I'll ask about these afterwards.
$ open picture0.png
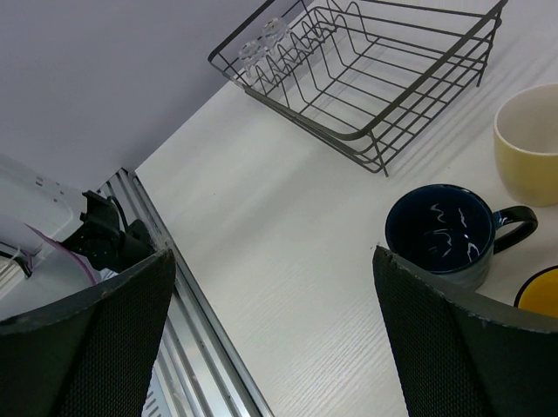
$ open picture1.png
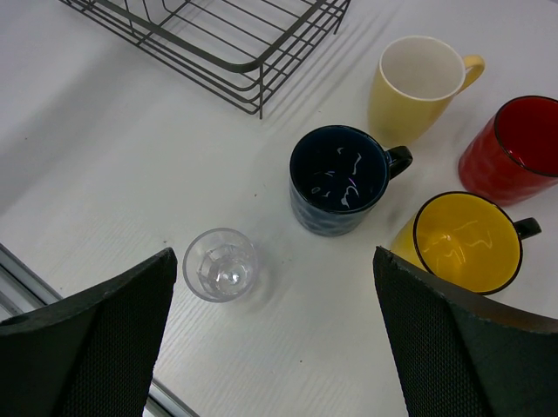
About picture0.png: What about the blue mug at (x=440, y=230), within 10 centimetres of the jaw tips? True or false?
False
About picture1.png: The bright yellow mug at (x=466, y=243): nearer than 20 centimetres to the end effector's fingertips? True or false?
False
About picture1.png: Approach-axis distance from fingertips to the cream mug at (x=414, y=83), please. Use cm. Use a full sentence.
Along the tool axis, the cream mug at (x=414, y=83) sits beyond the tool tip by 25.4 centimetres.
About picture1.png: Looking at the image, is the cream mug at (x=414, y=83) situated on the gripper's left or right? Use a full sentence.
To line up with the cream mug at (x=414, y=83), the gripper must shift right.
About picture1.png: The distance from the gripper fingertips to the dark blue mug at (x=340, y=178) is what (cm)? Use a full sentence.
The dark blue mug at (x=340, y=178) is located 23.4 centimetres from the end effector's fingertips.
